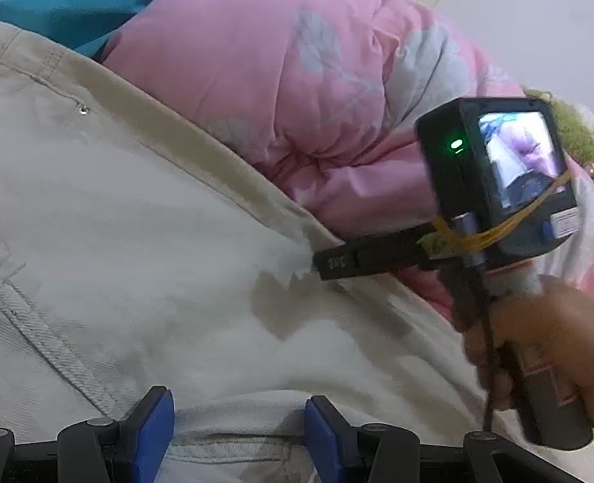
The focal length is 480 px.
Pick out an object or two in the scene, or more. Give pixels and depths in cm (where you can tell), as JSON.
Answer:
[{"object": "lit screen", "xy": [521, 160], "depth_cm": 20.9}, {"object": "pink quilt", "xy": [302, 79], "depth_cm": 32.5}, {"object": "small rivet", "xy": [82, 109]}]

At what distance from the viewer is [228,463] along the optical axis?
13.1 centimetres

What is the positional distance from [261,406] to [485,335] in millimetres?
133

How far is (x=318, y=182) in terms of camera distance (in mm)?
376

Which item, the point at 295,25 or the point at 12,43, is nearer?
the point at 12,43

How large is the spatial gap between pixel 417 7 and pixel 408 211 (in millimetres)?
195

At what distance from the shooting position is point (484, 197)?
199mm

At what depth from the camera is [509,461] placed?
8.5 centimetres

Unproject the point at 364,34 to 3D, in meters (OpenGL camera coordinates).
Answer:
(0.055, 0.160, -0.350)

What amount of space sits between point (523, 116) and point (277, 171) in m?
0.200

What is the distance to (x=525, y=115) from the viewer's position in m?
0.217

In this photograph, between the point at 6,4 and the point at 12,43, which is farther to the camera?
the point at 6,4

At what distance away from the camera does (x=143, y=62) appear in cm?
29.9

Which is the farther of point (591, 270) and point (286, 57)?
point (591, 270)

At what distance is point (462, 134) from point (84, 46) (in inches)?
9.97

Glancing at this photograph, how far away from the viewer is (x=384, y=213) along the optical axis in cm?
36.5

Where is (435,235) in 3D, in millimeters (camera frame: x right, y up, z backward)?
(68, 4, -232)

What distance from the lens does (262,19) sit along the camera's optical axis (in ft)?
1.034
